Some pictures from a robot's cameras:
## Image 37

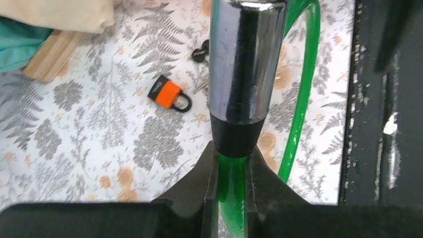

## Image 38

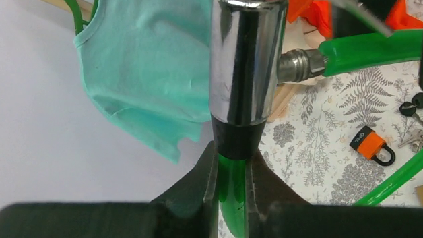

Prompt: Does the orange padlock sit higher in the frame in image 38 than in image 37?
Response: no

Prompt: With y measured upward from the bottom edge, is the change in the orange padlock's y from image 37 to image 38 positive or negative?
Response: negative

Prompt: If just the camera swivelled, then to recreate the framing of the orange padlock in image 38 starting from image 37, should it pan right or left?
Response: left

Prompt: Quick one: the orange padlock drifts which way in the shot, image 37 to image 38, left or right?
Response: right

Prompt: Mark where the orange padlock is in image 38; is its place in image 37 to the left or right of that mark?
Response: left

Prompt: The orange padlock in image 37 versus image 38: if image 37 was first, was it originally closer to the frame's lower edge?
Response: no

